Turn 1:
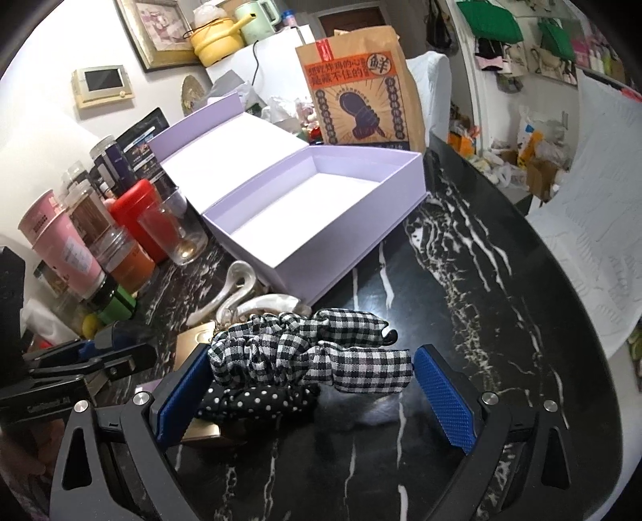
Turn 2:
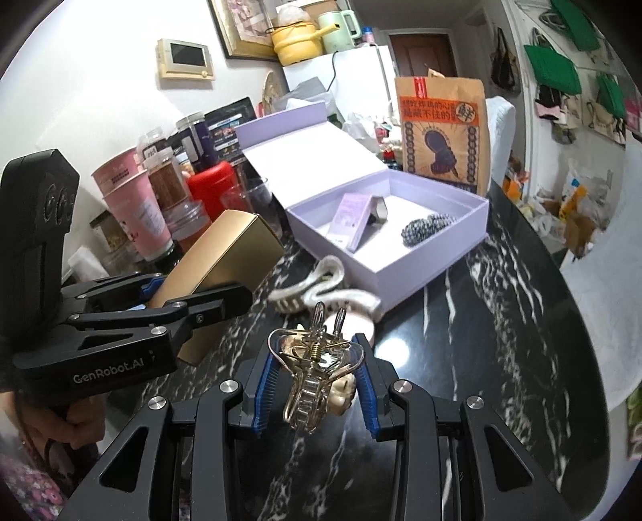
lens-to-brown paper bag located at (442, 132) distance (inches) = 13
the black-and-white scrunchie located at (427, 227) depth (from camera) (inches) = 12
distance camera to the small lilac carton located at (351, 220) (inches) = 14
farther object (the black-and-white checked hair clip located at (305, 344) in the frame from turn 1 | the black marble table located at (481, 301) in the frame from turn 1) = black marble table
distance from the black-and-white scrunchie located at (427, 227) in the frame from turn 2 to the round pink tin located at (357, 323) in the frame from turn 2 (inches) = 7
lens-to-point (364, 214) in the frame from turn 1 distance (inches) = 9
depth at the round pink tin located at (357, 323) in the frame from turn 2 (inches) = 9
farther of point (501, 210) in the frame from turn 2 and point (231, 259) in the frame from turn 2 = point (501, 210) in the frame from turn 2
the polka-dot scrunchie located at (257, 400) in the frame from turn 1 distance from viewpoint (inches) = 5
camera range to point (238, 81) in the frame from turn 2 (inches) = 29
